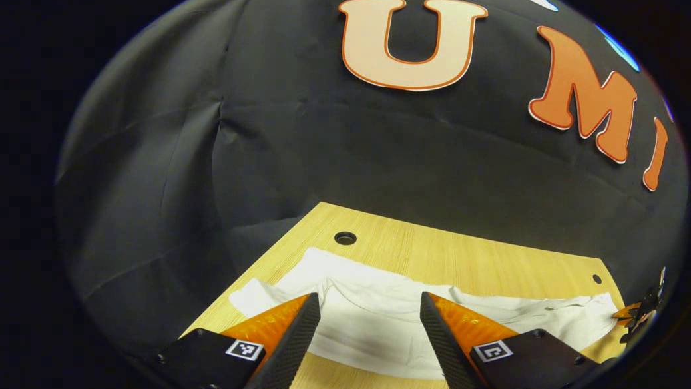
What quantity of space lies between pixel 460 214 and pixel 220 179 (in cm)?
68.2

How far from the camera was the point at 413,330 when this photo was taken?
27.0 centimetres

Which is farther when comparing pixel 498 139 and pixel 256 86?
pixel 256 86

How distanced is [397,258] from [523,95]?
50.9cm

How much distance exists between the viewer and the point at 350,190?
0.556 metres

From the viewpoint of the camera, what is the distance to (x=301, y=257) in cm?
45.2

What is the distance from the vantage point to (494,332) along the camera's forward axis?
66 mm

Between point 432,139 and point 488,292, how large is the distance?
1.339 ft

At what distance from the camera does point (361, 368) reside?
0.207 m

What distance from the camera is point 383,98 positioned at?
16.13 inches

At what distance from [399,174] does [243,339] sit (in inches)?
18.37

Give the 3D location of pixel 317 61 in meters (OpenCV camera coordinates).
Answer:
(-0.077, -0.358, 0.413)

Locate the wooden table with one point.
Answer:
(478,262)

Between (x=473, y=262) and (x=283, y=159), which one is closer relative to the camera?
(x=473, y=262)

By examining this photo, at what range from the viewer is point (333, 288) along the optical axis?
14.41 inches

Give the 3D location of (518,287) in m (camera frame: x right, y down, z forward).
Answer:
(0.415, 0.255, 0.342)

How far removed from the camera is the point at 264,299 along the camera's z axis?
12.56 inches

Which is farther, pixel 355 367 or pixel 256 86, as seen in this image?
pixel 256 86
